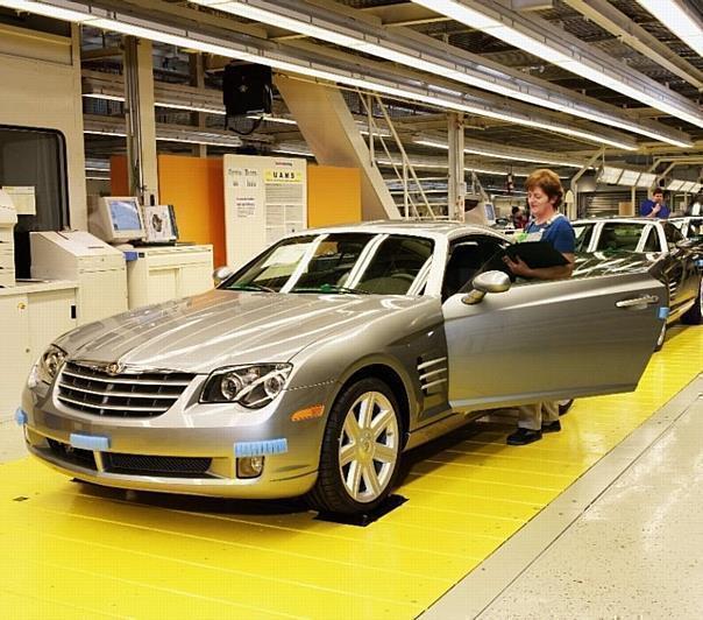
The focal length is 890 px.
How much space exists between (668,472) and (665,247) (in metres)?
4.95

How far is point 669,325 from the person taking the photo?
10703mm

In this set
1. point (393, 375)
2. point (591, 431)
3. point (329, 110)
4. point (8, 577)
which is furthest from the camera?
point (329, 110)

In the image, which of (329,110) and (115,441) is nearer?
(115,441)

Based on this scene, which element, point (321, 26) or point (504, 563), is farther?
point (321, 26)

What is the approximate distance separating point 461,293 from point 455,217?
10.8m

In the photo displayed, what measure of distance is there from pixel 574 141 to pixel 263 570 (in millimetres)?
20565

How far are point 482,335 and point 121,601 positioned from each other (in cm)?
226

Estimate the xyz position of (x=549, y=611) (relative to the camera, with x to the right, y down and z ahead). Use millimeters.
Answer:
(696, 1056, 3115)

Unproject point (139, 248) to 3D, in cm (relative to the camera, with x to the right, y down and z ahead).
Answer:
(-193, -56, 809)

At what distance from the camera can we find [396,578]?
3447 mm

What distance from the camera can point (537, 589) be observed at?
3.30 m

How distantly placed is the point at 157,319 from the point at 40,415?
2.45 feet

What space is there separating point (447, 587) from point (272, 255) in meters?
2.65

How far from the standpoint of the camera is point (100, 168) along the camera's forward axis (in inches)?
880

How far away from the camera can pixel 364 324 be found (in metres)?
4.11

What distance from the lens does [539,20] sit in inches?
319

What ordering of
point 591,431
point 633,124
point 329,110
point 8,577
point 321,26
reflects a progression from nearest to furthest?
point 8,577
point 591,431
point 321,26
point 329,110
point 633,124

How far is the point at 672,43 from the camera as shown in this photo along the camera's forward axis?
36.3ft

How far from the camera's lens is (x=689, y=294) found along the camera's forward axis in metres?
10.2

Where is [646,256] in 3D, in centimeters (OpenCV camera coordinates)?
(288, -52, 866)

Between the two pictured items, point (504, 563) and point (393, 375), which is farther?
point (393, 375)

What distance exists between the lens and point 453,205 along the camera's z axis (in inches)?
609
